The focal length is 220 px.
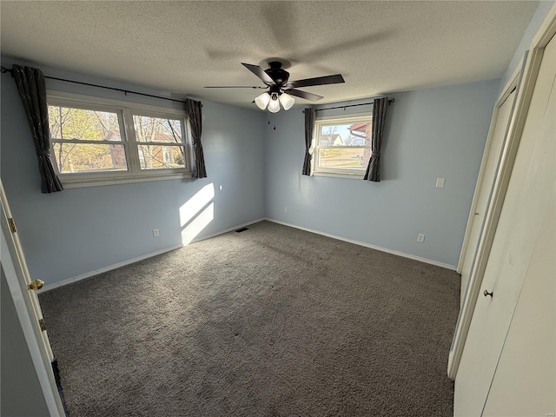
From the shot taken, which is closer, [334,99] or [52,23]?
[52,23]

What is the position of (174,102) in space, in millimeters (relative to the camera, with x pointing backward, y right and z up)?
(-3160, -1493, 1531)

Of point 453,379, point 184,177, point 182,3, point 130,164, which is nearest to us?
point 182,3

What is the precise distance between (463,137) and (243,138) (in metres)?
3.34

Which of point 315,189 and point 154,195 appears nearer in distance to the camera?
point 154,195

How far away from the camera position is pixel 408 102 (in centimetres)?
292

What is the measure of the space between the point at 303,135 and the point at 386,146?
4.77 feet

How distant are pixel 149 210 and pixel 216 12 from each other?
2641mm

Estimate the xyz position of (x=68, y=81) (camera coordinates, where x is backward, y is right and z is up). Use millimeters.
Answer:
(-2299, -2195, 1332)

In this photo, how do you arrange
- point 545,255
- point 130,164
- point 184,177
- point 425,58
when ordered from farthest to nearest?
1. point 184,177
2. point 130,164
3. point 425,58
4. point 545,255

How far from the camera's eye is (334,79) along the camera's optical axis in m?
1.77

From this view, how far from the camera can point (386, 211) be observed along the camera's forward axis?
3377 mm

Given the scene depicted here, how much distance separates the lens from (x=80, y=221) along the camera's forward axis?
2.58 meters

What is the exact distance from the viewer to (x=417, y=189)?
120 inches

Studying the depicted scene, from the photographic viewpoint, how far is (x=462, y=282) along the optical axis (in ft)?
8.14

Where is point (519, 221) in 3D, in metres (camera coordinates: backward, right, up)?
(-0.85, 0.94, -0.05)

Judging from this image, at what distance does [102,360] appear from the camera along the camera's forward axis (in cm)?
163

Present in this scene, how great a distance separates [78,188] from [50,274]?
994 millimetres

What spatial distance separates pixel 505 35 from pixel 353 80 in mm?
1241

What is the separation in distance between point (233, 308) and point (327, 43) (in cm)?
246

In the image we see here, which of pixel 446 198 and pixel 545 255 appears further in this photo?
pixel 446 198

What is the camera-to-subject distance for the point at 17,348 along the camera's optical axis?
520 millimetres

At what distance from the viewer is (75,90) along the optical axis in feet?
7.77
